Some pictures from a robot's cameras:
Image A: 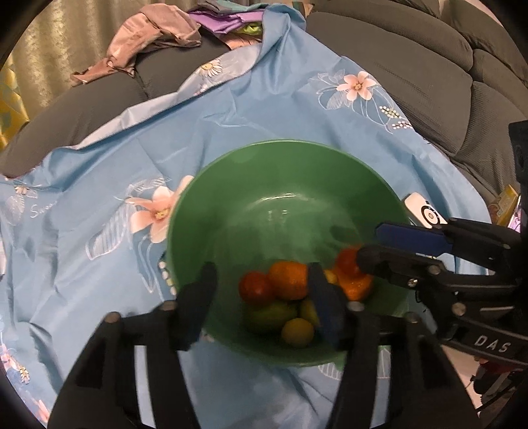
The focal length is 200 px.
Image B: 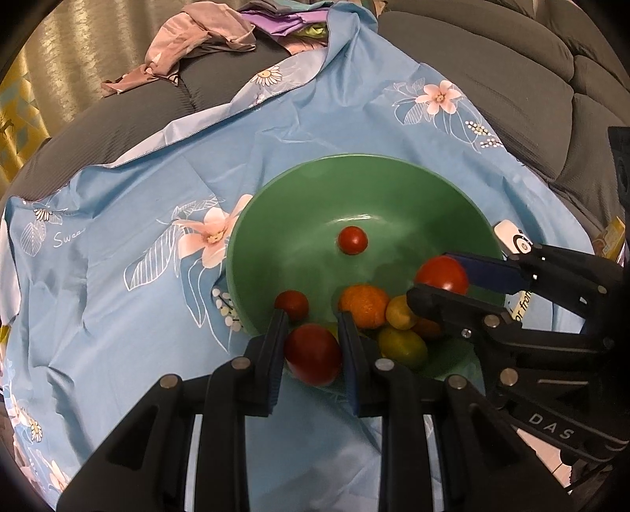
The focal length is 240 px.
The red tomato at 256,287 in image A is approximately 0.027 meters in width.
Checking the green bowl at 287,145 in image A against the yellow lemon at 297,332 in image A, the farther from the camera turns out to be the green bowl.
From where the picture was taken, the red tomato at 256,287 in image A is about 0.153 meters away.
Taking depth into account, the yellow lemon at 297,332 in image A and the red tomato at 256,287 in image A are 0.049 meters apart.
